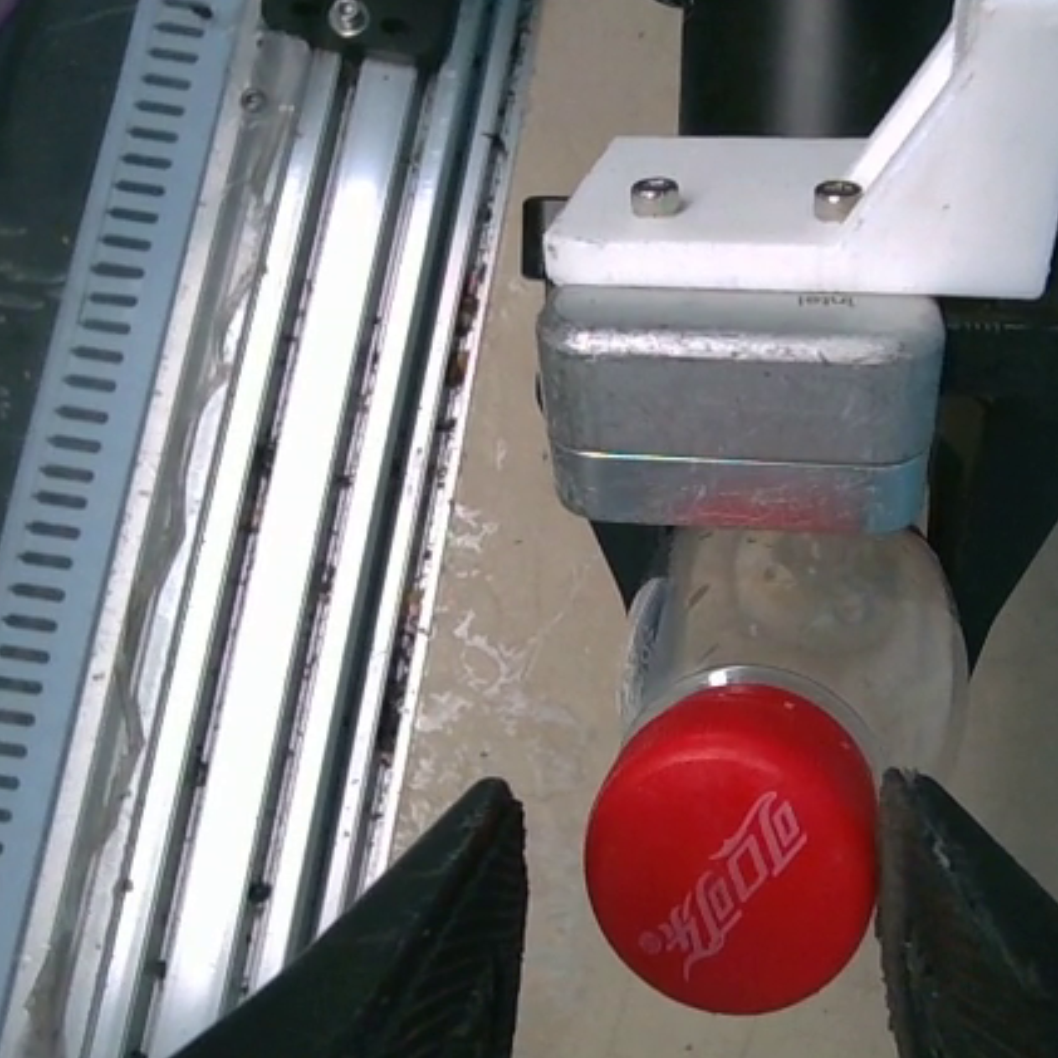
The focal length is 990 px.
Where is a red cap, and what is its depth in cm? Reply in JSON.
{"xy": [735, 848], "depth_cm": 9.4}
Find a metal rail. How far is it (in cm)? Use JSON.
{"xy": [255, 385], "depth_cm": 36.5}
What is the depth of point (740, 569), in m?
0.140
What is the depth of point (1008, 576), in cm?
16.8
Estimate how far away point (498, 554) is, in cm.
36.5
